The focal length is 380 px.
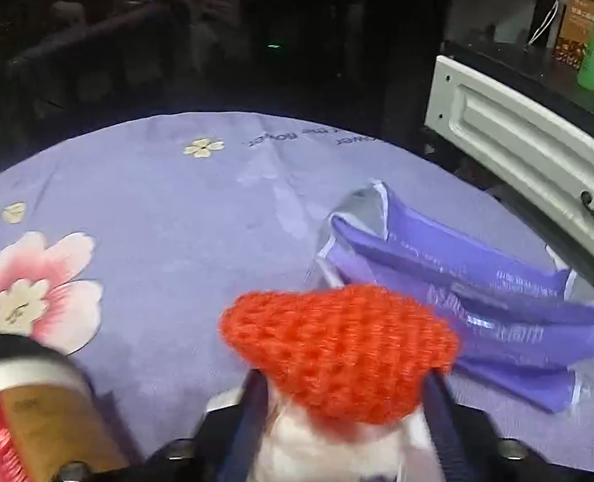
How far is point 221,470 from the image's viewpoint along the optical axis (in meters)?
0.070

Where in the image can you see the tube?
[7,438]

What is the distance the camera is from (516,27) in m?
0.750

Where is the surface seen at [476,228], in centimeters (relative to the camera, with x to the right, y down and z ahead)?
(12.7, -1.1, 24.8)

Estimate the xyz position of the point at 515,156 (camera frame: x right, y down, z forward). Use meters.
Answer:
(0.333, -0.141, 0.506)

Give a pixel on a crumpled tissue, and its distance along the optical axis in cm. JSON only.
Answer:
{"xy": [308, 475], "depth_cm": 10.9}

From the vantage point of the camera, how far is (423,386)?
0.345 feet

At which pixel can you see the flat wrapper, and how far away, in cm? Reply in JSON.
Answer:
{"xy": [474, 309], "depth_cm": 13.6}

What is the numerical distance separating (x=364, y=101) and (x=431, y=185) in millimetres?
1138

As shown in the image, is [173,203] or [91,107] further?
[91,107]

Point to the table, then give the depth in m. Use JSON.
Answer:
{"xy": [173, 204], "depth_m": 0.282}

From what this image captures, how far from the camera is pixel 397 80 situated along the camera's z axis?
1183 millimetres

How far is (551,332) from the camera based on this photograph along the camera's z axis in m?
0.123

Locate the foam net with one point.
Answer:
[339, 352]

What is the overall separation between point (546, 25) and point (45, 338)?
3.212ft

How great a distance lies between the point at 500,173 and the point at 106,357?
59.3cm

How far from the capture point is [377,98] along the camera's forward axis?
1.300 meters

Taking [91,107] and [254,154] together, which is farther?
[91,107]

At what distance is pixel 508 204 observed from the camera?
68.7 centimetres

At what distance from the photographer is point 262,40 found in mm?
1285

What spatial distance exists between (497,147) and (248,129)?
409 millimetres

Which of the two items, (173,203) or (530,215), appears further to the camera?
(530,215)
